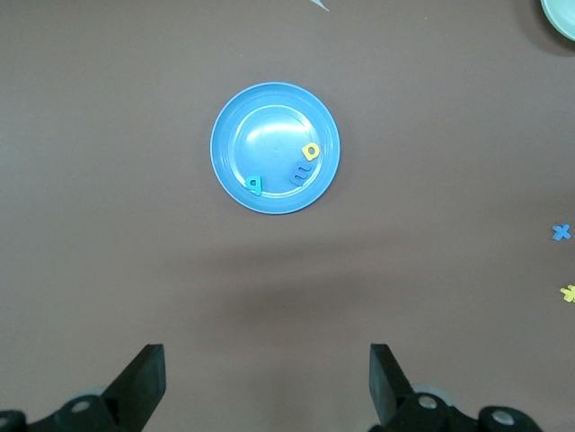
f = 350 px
How far into the scene is the blue plate, counting from the camera? Tell me briefly.
The camera is 53.1 cm from the blue plate.
I'd like to know the width of the blue plate. Tell me briefly.
Looks like 19.7 cm.
